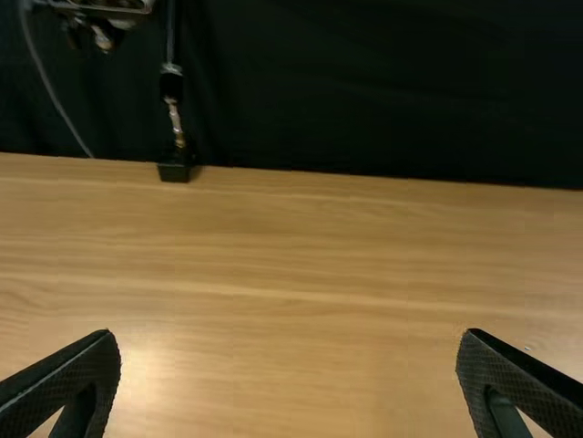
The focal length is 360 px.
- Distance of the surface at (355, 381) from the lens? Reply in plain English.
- I'd estimate 335 mm.
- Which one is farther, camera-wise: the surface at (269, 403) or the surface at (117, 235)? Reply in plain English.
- My answer is the surface at (117, 235).
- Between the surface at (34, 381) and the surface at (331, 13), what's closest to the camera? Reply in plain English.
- It looks like the surface at (34, 381) is nearer.
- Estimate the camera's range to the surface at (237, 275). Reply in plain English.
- Around 424 mm.
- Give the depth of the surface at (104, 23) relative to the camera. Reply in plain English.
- The camera is 390 mm from the surface at (104, 23).
